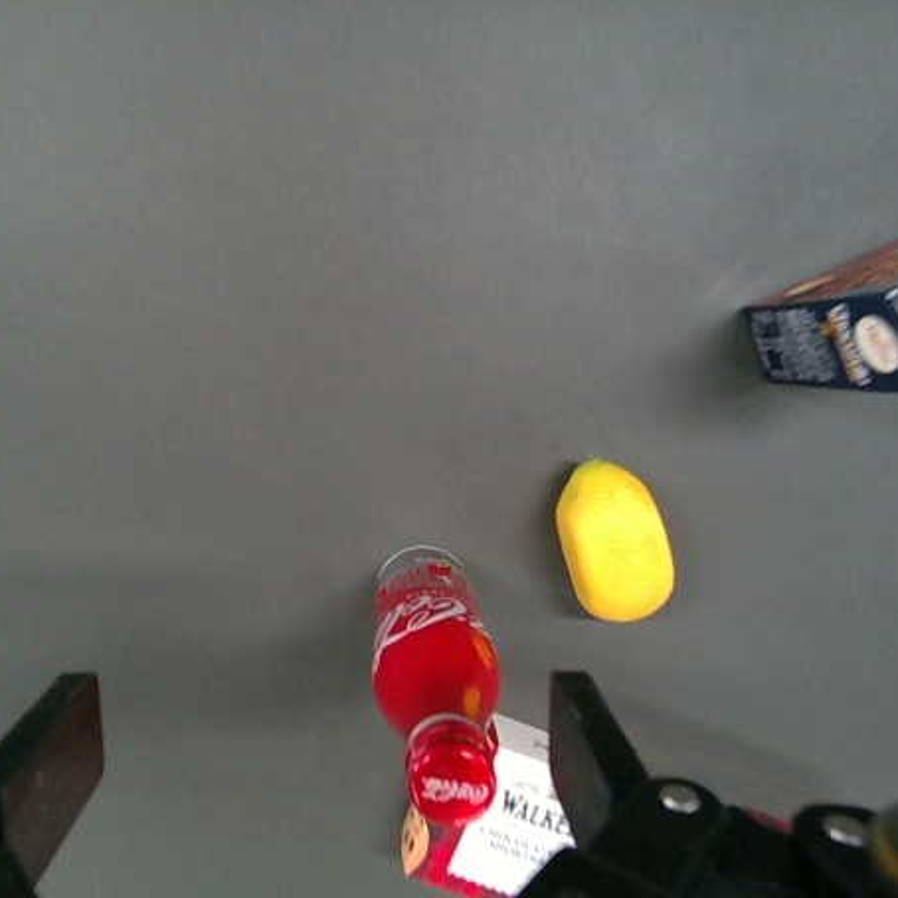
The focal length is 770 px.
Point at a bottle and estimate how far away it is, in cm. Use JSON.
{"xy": [438, 671], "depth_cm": 28.3}
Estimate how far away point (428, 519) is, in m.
0.412
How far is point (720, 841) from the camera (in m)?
0.088
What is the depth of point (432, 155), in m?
0.395
